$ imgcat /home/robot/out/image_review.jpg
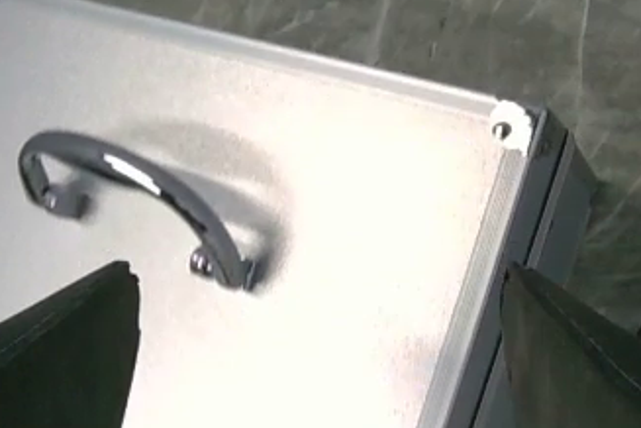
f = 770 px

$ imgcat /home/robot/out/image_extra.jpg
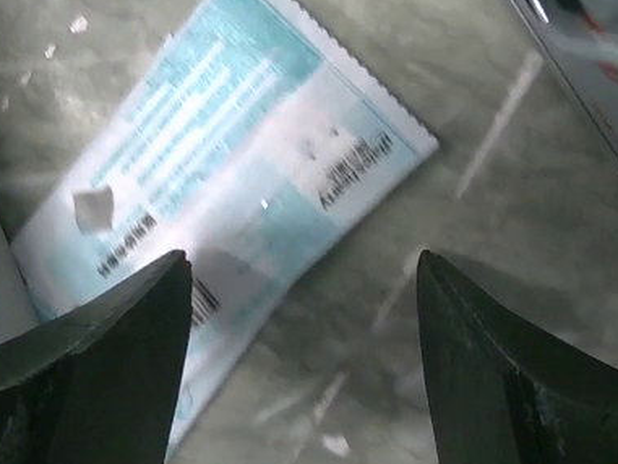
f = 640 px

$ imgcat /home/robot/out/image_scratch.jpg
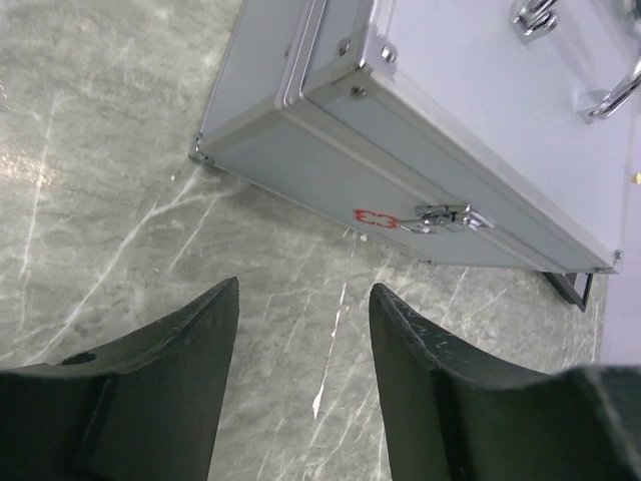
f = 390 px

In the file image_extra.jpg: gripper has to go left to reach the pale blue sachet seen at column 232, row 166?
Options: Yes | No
Yes
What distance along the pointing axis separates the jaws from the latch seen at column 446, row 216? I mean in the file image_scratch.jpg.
3in
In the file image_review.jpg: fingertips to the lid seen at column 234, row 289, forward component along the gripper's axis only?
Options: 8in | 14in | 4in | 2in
2in
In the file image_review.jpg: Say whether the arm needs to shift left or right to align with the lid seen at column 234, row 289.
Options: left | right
left
